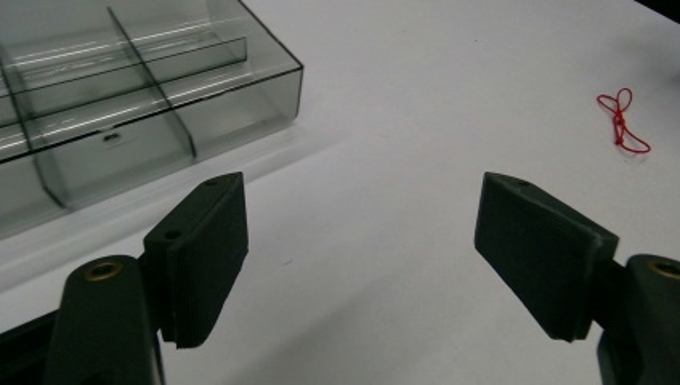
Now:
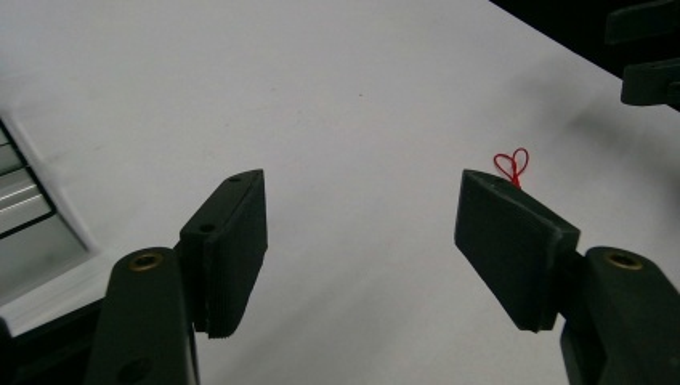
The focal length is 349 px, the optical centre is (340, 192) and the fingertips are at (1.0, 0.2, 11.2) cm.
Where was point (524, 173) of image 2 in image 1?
[628, 111]
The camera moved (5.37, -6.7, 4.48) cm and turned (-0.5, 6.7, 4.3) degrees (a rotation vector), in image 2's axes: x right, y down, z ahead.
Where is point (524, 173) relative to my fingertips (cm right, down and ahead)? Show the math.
Match in image 1: (628, 111)
Lens distortion: small
With the camera's turn undone = (628, 111) rotated by (0.5, -6.7, -4.3) degrees = (560, 96)
Shift in y = 96 − 173 = -77 px
Pixels from centre = 96 − 192 = -96 px
Depth = (focal length × move down − pixels from centre × move ahead) / shift = (349 × (-6.7) − (-96) × 4.48) / (-77) = (-2338.3 − (-430.08)) / (-77) = -1908.22 / (-77) = 24.8 cm
Right of the camera = (x − centre x) × depth / focal length = (524 − 340) × 24.8 / 349 = 13.1 cm
Down from the camera = (y − centre y) × depth / focal length = (173 − 192) × 24.8 / 349 = -1.4 cm
Offset = (right, down, depth) − fingertips = (13.1, -1.4, 24.8) − (1.0, 0.2, 11.2) = (12.1, -1.6, 13.6) cm
Would closing now pinch that exact spot? no
